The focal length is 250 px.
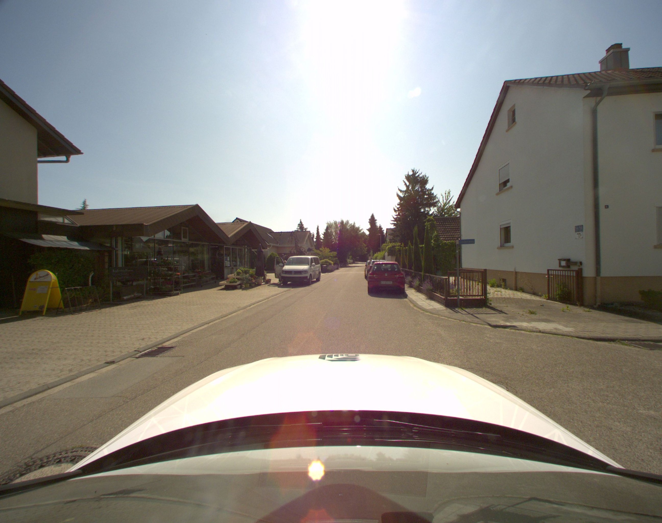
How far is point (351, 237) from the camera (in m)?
60.0

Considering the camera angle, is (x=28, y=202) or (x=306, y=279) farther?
(x=306, y=279)

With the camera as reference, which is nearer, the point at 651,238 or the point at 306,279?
the point at 651,238

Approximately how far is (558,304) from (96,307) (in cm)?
1549

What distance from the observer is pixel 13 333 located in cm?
586

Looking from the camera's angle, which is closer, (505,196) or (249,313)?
(249,313)

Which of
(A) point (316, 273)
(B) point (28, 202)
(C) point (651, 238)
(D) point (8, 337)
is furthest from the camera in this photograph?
(A) point (316, 273)

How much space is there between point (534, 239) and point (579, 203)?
2230mm

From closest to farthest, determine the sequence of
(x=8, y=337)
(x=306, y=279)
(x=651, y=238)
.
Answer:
1. (x=8, y=337)
2. (x=651, y=238)
3. (x=306, y=279)

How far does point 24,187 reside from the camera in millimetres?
9235

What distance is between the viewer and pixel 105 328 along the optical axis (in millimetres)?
6328

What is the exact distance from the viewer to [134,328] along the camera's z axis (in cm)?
636

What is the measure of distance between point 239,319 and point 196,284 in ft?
33.3

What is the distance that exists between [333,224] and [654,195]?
178 ft

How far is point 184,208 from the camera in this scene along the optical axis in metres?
13.5

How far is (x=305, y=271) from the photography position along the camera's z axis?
16.0 metres

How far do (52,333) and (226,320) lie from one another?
3.80 meters

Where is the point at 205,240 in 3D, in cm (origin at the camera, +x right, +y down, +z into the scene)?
(-881, -127, 1684)

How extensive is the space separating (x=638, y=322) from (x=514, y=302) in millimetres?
2829

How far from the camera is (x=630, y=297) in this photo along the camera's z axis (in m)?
7.42

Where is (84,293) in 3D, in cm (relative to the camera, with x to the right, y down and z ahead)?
(-946, 125, 932)

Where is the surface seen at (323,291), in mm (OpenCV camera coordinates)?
(-624, 1568, 12557)

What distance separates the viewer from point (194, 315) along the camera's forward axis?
25.3ft
